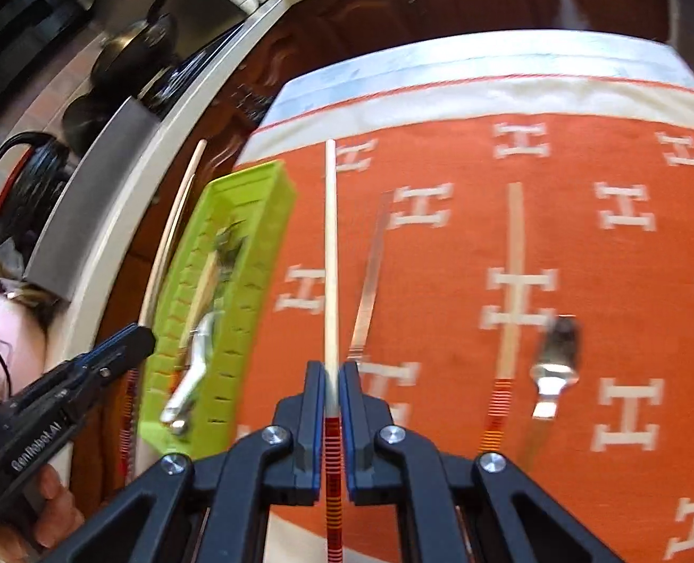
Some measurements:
### In this photo, does pixel column 156, row 441 lie less than 40 centimeters from the point the shot was taken from? Return a boolean.
True

### Guess how far pixel column 136, row 39 is from the lens. Report lengths in cm. Round it. Tell me briefly.
The depth of pixel column 136, row 39 is 44 centimeters.

### How far off is pixel column 568, row 91 from whoever took this picture, in cm? Round it. Tell me briefly.
The camera sees pixel column 568, row 91 at a depth of 23 centimeters.

### the camera and pixel column 506, row 420 less than 11 centimeters apart? Return a boolean.
False

### What depth does the camera see pixel column 526, row 339 at, in cm? Round it. Tell me briefly.
Pixel column 526, row 339 sits 18 centimeters from the camera.

